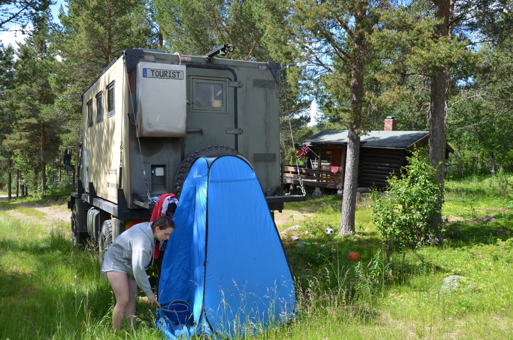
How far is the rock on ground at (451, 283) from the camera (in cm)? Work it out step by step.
Endpoints: (444, 278), (464, 278)
True size ≈ 30.9 cm
Apparent size = 464 - 444 = 20 px
Focal length ≈ 370 px
Distance = focal length · true size / apparent size = 370 · 30.9 / 20 = 571.6 cm
